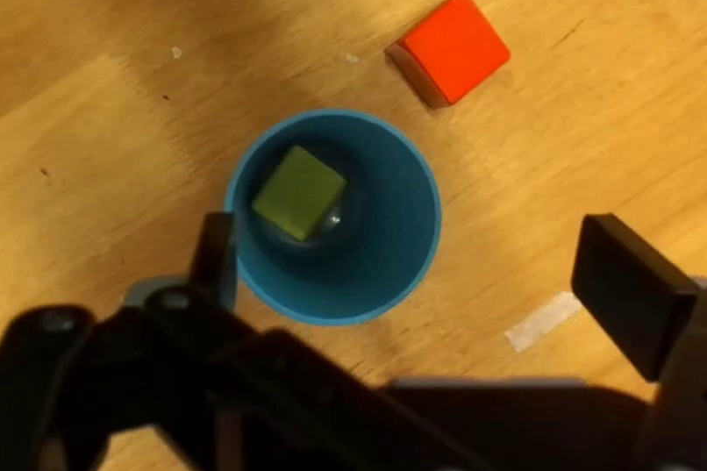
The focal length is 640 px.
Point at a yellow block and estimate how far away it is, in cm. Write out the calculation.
Pixel: (300, 194)
Opposite edges: (275, 228), (324, 163)
Span in the image = sqrt((324 - 275)^2 + (228 - 163)^2) = 81 px
Physical span ≈ 3.8 cm
Depth = focal length * physical span / span in the image = 640 * 3.8 / 81 = 30.0 cm
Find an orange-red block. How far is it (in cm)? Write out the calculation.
Pixel: (455, 50)
Opposite edges: (409, 85), (488, 20)
Span in the image = sqrt((488 - 409)^2 + (85 - 20)^2) = 102 px
Physical span ≈ 4.8 cm
Depth = focal length * physical span / span in the image = 640 * 4.8 / 102 = 30.1 cm
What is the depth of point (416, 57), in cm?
30.2
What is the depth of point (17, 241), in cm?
32.3
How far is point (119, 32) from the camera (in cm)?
32.3
